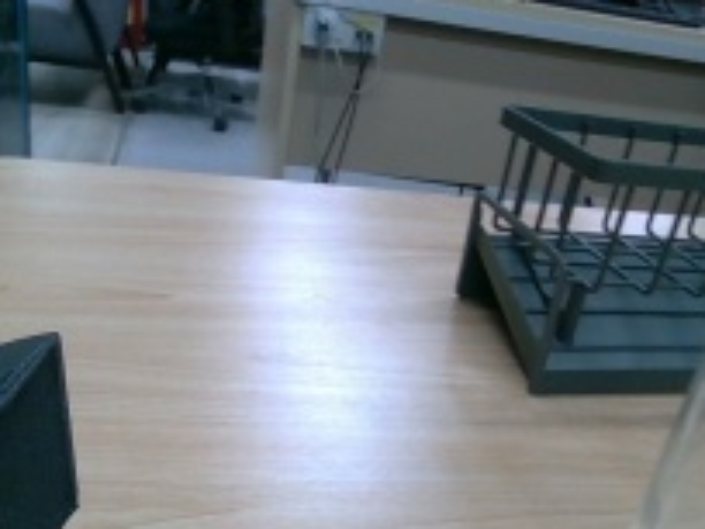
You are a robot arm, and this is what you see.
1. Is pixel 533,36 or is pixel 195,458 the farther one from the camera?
pixel 533,36
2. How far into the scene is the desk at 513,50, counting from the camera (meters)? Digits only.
1.68
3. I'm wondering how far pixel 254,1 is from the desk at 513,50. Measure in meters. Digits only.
1.76
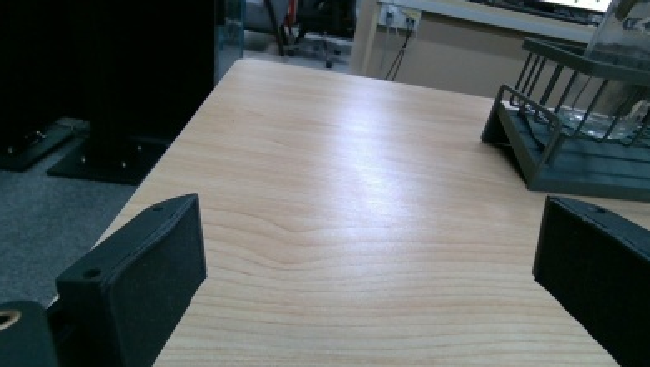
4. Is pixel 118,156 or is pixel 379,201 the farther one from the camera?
pixel 118,156
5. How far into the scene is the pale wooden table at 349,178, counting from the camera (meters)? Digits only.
0.26
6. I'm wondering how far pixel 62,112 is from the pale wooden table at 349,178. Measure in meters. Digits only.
1.53
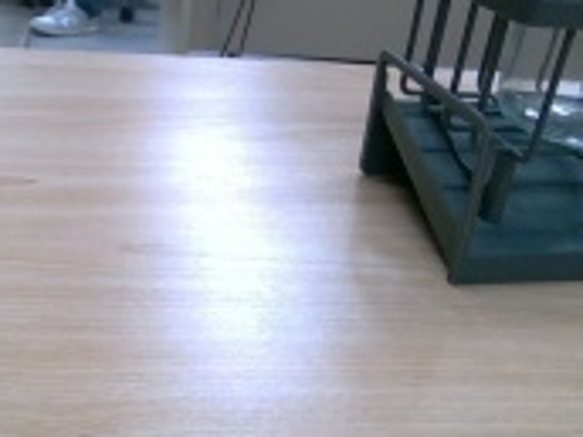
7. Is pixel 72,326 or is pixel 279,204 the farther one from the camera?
pixel 279,204
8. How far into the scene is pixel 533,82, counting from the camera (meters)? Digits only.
0.28
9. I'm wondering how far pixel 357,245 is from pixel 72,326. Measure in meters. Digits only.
0.12
